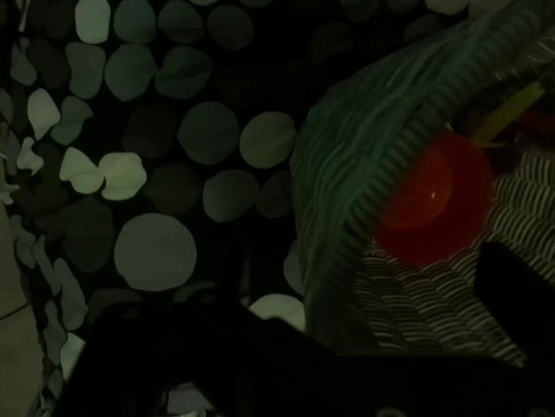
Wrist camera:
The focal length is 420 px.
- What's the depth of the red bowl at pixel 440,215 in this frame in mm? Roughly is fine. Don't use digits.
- four hundred ten millimetres
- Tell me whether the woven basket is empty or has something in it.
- The basket has something in it.
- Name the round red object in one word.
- Bowl
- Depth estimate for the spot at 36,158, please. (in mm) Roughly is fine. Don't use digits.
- four hundred sixty-nine millimetres
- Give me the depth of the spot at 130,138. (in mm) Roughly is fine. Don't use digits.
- three hundred eighty-eight millimetres
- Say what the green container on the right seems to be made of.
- It looks like woven wicker or a similar woven material.
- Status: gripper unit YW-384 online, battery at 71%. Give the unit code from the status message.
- YW-384
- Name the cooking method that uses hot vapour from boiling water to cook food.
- Steaming
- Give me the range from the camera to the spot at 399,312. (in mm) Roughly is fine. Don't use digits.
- three hundred sixty-four millimetres
